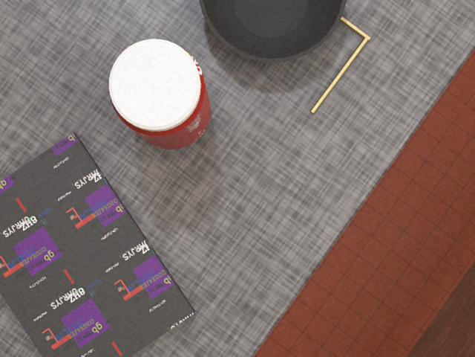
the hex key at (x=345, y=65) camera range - 66.3 centimetres
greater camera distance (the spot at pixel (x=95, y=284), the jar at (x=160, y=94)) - the spot at pixel (x=95, y=284)
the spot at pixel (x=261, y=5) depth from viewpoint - 66.5 centimetres
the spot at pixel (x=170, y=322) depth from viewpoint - 64.7 centimetres
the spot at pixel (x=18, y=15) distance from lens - 66.8 centimetres
